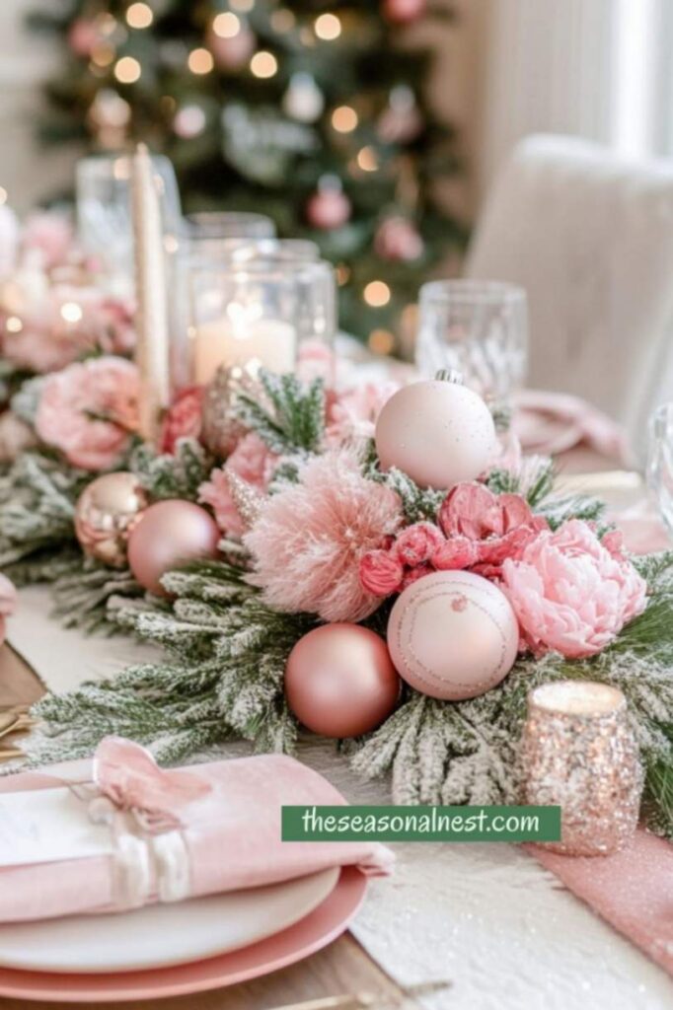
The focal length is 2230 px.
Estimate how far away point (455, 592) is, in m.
1.242
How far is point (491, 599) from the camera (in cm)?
124.1
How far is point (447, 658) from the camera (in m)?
1.233
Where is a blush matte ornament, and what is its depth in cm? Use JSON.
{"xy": [453, 635], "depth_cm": 123.1}
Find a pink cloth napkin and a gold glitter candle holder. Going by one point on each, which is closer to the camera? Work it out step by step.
Pink cloth napkin: at (564, 425), depth ≈ 187.9 cm
Gold glitter candle holder: at (583, 765), depth ≈ 115.5 cm
Compare the depths: 115.5 < 187.9
Closer: gold glitter candle holder
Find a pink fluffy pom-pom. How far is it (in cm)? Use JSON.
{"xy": [323, 540], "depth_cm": 130.4}
